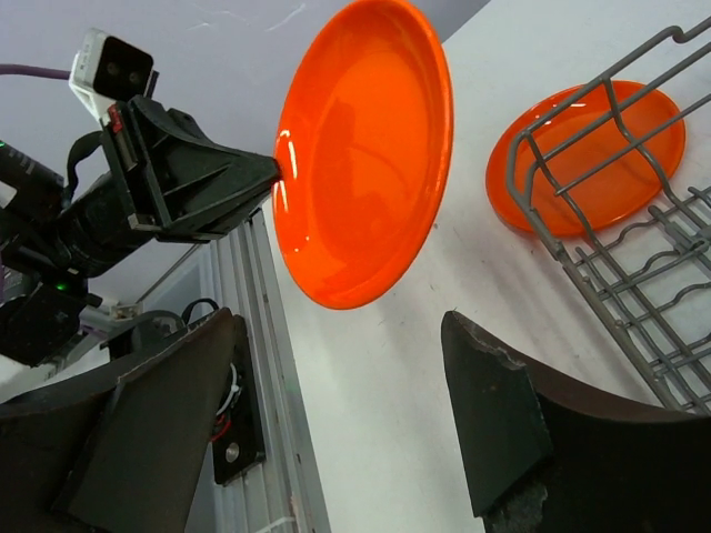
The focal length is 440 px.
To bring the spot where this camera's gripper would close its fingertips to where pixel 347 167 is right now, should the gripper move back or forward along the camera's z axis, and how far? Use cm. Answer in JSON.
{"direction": "forward", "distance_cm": 8.6}

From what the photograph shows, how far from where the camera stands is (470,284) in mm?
388

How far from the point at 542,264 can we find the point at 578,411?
0.31 metres

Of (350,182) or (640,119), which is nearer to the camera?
(350,182)

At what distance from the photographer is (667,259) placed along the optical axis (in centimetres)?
29.5

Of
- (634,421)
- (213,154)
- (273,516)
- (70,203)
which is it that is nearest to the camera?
(634,421)

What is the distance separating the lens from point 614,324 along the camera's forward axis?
0.706 feet

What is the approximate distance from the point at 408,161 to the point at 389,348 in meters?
0.25

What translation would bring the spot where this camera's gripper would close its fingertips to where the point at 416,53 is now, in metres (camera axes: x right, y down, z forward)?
(0.032, -0.110, 0.034)

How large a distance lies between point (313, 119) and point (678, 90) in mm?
303

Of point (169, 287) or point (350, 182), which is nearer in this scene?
point (350, 182)

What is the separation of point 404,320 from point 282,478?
19.7cm

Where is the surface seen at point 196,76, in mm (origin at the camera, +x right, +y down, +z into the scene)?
(-208, -256, 561)

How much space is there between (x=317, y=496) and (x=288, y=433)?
0.07 metres

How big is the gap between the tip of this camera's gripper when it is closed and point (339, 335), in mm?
314

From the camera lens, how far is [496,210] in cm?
38.6

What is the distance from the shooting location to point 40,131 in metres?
0.55

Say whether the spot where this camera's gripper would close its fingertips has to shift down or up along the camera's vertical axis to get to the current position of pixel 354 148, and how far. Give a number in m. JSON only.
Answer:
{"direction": "up", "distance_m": 0.082}

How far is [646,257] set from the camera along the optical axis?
304 mm

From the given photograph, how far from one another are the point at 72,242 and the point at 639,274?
1.358ft

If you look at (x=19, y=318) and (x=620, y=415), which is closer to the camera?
(x=620, y=415)

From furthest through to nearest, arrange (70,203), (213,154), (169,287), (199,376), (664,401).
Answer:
(169,287), (70,203), (213,154), (664,401), (199,376)

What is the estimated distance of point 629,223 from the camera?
0.32 metres

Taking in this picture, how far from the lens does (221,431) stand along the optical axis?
49.1 cm

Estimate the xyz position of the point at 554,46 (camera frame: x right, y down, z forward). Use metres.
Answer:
(0.207, -0.236, 0.447)

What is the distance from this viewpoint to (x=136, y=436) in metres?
0.08

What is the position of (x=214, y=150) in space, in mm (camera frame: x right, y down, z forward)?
(-93, -81, 285)
